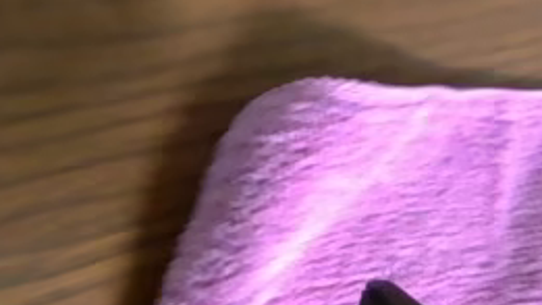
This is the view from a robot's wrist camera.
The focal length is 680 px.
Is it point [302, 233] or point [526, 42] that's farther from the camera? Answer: point [526, 42]
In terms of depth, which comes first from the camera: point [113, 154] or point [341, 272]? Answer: point [113, 154]
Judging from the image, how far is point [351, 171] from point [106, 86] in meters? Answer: 0.068
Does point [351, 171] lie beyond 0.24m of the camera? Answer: No.
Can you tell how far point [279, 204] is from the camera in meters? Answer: 0.154
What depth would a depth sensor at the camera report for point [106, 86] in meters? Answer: 0.134
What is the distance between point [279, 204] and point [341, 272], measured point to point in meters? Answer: 0.036
